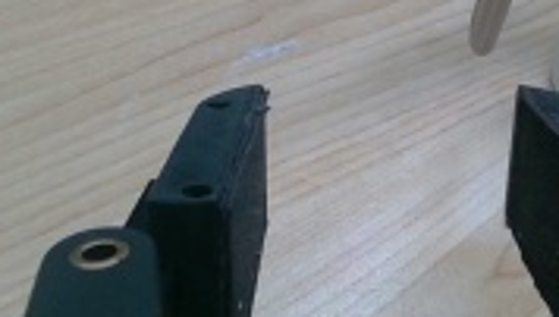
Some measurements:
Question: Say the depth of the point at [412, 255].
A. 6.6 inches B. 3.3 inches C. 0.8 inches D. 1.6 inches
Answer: A

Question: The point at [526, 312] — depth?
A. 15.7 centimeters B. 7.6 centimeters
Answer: A

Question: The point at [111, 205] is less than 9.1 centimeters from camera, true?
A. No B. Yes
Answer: A

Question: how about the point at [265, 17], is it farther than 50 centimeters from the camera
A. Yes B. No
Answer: B

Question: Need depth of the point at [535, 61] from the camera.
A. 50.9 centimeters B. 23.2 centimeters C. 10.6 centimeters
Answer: B

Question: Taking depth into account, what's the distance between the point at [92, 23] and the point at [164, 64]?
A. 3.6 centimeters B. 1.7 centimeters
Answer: A

